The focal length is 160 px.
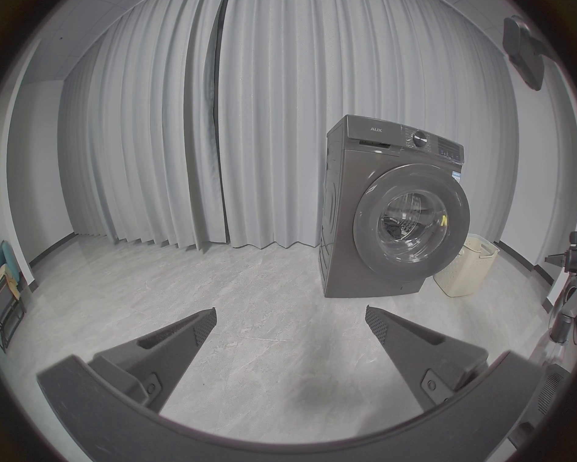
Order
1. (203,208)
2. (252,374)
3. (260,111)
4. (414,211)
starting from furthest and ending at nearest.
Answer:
(203,208) → (260,111) → (414,211) → (252,374)

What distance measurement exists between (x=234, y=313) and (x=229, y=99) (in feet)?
4.203

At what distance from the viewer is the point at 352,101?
82.2 cm

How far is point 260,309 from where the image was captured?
73.4cm

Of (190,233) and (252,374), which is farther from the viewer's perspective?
(190,233)

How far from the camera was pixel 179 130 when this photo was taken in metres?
0.775

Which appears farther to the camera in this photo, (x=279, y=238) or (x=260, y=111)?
(x=279, y=238)

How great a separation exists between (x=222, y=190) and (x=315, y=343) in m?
1.107

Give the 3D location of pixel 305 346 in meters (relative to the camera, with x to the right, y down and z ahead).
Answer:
(0.071, 0.475, 0.561)

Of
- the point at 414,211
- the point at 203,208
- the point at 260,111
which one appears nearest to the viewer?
the point at 414,211

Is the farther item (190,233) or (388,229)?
(190,233)

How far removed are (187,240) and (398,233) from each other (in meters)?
1.411

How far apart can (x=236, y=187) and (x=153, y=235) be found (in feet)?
2.867

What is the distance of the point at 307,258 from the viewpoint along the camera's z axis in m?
1.153

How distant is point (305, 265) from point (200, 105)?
1.295 metres

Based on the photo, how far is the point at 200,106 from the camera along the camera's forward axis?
0.783 meters

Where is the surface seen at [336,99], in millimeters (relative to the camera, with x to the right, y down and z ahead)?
(316, -856, 820)

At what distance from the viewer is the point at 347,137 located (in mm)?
467

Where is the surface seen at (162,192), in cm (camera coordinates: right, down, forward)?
(-93.3, -28.7, 96.6)

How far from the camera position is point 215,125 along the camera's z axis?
0.906 metres

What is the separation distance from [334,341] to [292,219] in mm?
853

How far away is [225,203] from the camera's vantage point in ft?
3.647

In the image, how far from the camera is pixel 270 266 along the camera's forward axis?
1065 millimetres
